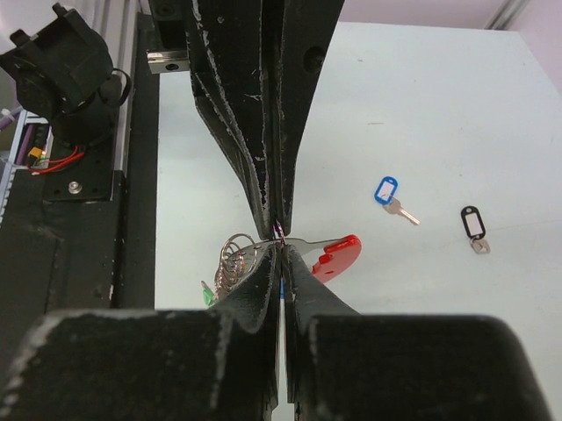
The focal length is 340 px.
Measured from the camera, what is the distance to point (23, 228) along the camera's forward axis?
366 mm

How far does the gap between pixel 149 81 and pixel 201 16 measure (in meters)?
0.46

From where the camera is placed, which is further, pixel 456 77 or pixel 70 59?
pixel 456 77

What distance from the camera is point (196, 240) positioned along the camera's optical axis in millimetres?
393

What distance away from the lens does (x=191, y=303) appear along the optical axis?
36.1 centimetres

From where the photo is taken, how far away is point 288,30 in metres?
0.11

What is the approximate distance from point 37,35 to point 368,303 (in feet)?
1.36

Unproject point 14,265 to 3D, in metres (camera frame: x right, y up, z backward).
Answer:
(-0.277, -0.054, -0.348)

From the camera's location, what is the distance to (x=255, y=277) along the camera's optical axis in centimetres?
10.3

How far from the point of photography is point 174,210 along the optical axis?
0.41 meters

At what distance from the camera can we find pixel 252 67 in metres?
0.11

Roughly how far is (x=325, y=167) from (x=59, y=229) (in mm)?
326

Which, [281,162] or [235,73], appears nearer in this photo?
[235,73]

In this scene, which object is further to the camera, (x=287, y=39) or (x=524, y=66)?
(x=524, y=66)

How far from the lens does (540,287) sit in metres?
0.43

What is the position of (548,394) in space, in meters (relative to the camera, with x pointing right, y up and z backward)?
(0.287, -0.198, -0.370)

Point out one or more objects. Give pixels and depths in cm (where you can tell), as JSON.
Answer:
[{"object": "green tag", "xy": [207, 294]}, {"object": "black-tagged key", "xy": [472, 224], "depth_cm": 45.0}]

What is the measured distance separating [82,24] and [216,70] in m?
0.30
